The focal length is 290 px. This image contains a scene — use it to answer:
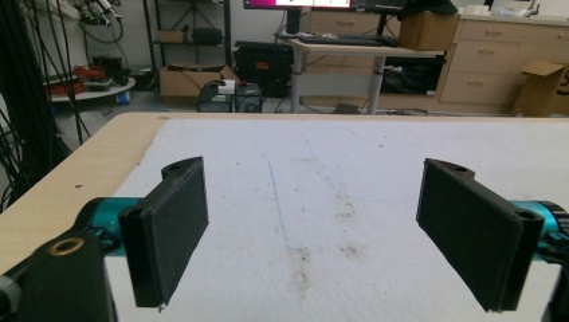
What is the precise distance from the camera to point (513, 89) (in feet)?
9.05

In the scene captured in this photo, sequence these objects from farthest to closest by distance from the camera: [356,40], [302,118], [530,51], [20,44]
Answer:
1. [530,51]
2. [356,40]
3. [20,44]
4. [302,118]

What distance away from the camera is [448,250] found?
0.293 feet

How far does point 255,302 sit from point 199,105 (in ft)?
4.67

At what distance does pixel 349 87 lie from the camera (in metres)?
2.00

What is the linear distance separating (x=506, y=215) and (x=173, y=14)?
336.6 cm

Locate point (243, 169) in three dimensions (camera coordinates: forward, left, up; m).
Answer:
(0.294, 0.041, -0.009)

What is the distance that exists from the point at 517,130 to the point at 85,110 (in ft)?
8.48

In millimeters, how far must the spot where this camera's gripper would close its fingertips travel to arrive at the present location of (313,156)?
216

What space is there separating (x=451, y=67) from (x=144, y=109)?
2.69m

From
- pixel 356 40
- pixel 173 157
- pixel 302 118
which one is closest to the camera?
pixel 173 157

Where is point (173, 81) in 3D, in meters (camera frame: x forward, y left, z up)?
(2.333, 0.891, 0.641)

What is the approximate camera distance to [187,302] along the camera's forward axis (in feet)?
0.53

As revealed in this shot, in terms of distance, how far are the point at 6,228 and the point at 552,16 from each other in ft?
12.95

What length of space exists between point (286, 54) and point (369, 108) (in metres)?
1.02

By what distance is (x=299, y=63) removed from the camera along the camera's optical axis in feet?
5.83

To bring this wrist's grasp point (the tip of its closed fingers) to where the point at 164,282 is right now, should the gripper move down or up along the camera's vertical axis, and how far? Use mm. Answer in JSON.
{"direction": "down", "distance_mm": 22}

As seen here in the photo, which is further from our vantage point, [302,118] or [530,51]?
[530,51]

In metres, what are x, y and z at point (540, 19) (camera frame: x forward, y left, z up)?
(2.536, -2.233, 1.239)

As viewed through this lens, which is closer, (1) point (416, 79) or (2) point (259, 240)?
(2) point (259, 240)

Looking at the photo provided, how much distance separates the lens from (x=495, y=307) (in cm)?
7.0

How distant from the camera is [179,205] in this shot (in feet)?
0.26

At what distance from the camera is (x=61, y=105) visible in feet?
6.92

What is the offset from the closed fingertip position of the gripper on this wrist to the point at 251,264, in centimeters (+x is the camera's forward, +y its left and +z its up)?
(7.3, 3.1, -5.9)

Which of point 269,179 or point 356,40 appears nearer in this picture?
point 269,179

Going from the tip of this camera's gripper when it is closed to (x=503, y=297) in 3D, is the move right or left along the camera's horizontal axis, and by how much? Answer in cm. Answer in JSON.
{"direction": "right", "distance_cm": 4.3}

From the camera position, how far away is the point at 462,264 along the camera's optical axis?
8.3 cm
